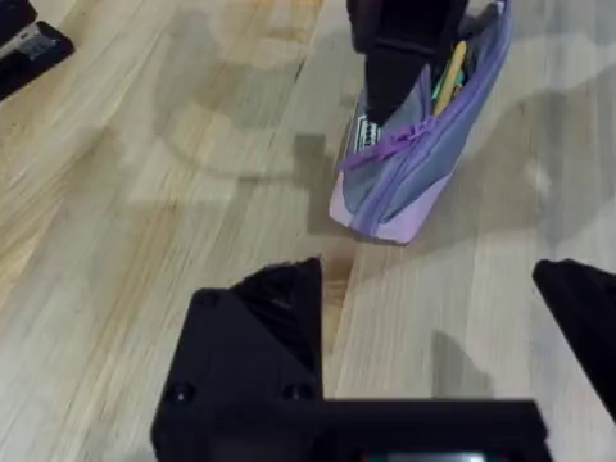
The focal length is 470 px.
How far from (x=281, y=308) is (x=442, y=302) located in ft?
0.760

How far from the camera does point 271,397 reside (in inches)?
4.08

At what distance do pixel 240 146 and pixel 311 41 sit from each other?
0.141 m

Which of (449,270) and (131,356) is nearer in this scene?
(131,356)

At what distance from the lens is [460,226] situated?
14.71 inches

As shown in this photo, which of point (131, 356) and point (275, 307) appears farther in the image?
point (131, 356)

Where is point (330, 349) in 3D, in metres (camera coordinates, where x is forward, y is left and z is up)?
(0.325, -0.016, -0.083)

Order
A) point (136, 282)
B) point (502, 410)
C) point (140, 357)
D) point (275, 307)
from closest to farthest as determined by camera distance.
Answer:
1. point (502, 410)
2. point (275, 307)
3. point (140, 357)
4. point (136, 282)

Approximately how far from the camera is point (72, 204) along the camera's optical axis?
36.7 cm

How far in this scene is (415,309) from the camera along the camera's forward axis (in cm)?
34.1

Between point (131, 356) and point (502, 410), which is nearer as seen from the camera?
point (502, 410)

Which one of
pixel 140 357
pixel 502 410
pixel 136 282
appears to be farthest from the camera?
pixel 136 282

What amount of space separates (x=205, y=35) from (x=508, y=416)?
1.471 feet

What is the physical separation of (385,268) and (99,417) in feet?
0.717

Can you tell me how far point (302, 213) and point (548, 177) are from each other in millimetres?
217

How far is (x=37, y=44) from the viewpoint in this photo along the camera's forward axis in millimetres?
417

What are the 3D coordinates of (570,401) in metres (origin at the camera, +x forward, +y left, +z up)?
(0.317, -0.182, -0.118)

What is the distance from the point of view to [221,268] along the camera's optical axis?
349 millimetres

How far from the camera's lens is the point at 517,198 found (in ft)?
1.273

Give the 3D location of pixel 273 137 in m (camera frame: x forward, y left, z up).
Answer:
(0.404, 0.029, 0.080)

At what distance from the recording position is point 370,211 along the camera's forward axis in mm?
326

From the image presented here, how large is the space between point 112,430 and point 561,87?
477mm

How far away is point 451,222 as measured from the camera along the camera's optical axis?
0.375m
